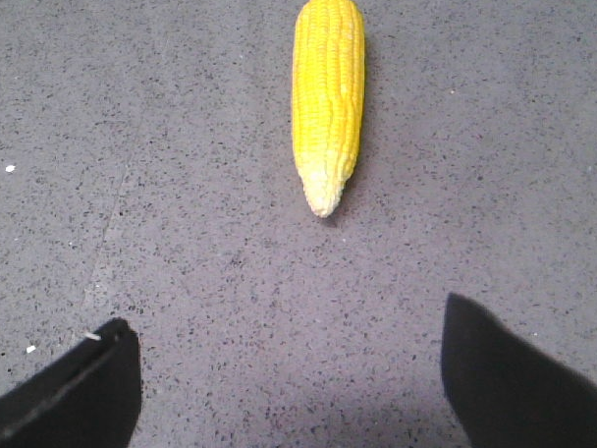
Operator: What forward advance puts the fingertips level with the corn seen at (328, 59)? Round it. Tell me briefly.
Robot: 24 centimetres from the fingertips.
Operator: Is the target, the corn, left or right of where the fingers are? Answer in a sentence.
Robot: I'd say right.
